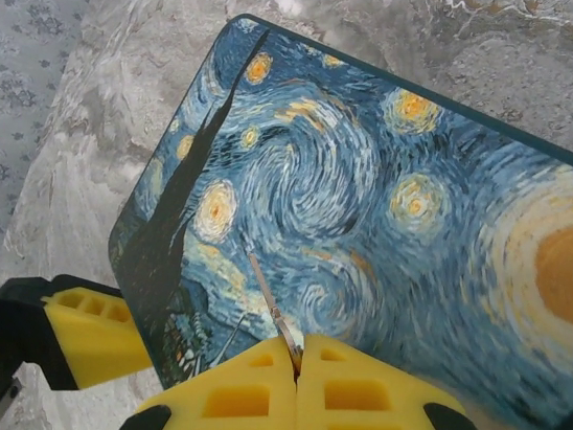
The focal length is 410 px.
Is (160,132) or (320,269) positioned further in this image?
(160,132)

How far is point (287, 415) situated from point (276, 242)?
6.1cm

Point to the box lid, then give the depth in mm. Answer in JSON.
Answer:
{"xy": [373, 194], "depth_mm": 101}

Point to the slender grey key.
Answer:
(272, 303)

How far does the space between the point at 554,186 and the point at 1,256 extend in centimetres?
64.7

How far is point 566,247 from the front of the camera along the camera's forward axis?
75 mm

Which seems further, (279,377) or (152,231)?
(152,231)

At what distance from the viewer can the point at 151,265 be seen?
0.530 feet

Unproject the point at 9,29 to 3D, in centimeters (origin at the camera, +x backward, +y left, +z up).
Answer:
(-54.4, 37.3, 25.0)

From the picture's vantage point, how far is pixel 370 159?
10.3 cm

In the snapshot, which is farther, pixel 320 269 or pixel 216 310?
pixel 216 310

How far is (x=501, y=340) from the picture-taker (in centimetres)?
7.7

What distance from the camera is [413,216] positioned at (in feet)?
0.305

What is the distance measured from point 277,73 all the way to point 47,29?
594 millimetres

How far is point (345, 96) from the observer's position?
11.2cm

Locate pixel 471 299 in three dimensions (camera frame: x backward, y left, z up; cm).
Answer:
(-8.2, -3.7, -1.7)

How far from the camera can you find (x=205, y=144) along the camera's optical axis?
152 millimetres

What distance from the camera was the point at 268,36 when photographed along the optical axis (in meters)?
0.140

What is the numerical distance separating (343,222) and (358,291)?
0.70 inches
